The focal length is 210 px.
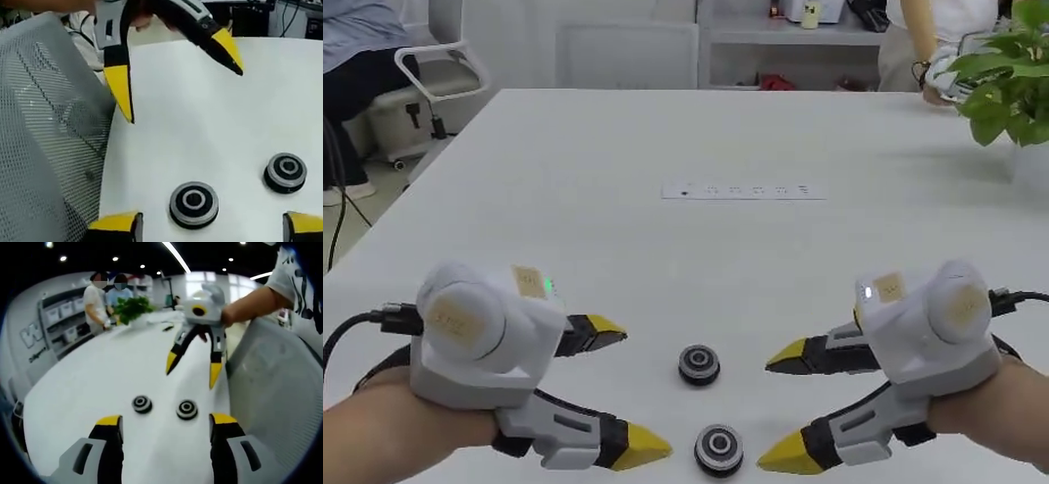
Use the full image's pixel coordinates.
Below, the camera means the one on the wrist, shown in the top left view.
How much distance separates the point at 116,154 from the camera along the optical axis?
0.812 ft

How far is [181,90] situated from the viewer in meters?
0.339

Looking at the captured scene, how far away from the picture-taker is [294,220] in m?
0.079

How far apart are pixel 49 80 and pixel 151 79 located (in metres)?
0.199

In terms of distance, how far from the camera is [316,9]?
4.520 ft

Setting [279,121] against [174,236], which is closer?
[174,236]

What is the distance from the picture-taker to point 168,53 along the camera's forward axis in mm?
486

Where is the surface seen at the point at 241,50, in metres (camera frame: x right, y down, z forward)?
(0.194, -0.179, 0.465)

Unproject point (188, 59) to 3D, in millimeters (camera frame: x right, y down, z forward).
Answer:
(56, -139, 444)

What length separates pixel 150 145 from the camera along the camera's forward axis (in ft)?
0.820

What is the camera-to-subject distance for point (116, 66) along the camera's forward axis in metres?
0.174

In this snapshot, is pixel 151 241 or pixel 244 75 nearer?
pixel 151 241

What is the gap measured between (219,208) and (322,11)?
221.6cm

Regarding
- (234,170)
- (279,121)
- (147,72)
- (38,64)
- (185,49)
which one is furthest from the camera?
(185,49)

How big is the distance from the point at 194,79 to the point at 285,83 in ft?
0.559

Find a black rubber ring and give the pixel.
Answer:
[174, 206]

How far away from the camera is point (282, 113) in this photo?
0.260 metres

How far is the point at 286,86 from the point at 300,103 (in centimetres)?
5.3
